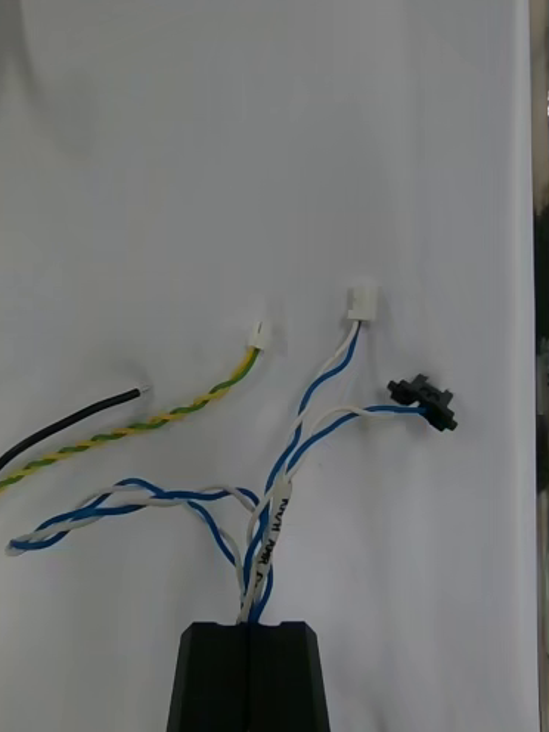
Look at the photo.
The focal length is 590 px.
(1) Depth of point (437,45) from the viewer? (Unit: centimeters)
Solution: 12 centimeters
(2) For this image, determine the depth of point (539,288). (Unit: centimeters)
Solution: 12 centimeters
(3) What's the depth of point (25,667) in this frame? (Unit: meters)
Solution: 0.14 meters
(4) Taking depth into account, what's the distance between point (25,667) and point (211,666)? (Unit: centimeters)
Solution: 7 centimeters
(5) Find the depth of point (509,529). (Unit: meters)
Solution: 0.13 meters
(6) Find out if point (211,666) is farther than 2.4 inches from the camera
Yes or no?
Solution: yes
